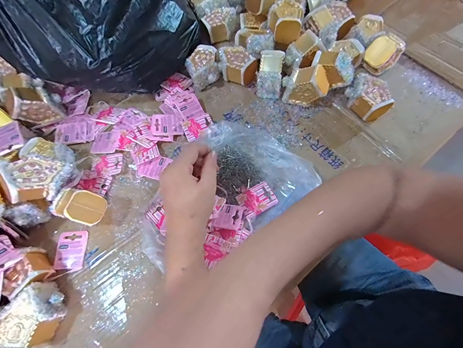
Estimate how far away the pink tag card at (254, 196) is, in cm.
37.9
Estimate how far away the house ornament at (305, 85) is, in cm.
43.7
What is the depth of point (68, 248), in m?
0.37
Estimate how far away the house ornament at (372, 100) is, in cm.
43.7
